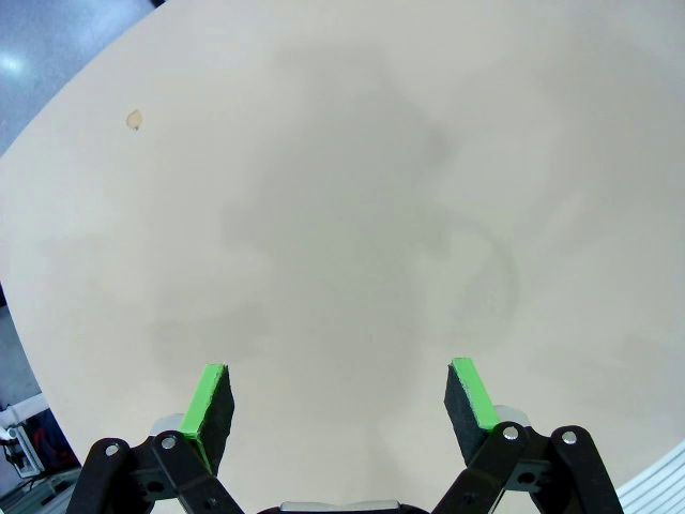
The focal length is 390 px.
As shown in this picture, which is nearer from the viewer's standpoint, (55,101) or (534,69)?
(534,69)

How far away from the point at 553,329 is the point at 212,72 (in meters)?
0.33

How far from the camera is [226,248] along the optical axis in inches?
11.03

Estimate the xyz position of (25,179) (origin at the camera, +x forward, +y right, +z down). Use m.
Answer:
(0.308, -0.336, -0.089)

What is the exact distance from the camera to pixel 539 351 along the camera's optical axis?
0.26 metres

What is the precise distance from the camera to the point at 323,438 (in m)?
0.28

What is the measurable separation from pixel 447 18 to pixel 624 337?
28.4cm

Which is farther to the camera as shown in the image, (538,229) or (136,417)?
(136,417)

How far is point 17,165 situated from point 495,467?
0.48 metres

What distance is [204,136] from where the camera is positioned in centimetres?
27.8

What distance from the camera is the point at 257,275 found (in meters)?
0.28

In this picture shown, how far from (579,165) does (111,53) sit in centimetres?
41.9

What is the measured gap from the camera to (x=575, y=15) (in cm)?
23.4

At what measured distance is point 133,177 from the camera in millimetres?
288

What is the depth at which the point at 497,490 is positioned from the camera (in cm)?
7.3

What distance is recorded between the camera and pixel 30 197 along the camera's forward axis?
1.008 feet

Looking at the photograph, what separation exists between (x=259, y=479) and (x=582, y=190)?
1.131ft

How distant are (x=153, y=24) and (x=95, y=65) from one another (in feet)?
0.24

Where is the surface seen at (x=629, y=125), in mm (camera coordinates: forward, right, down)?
(235, 230, -110)

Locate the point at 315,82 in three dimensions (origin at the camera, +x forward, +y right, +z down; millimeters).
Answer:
(265, -19, -133)

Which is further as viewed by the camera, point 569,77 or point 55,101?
point 55,101
